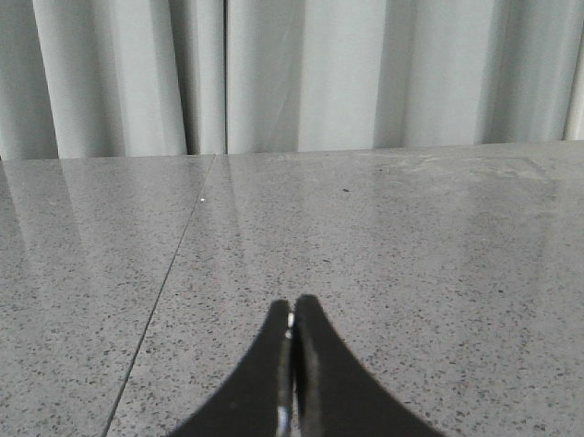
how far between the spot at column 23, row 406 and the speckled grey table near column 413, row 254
Just about 11in.

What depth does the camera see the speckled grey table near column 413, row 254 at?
I'd estimate 15in.

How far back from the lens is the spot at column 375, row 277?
The camera is 13in from the spot at column 375, row 277.

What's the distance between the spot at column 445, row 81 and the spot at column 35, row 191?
It's about 23in.

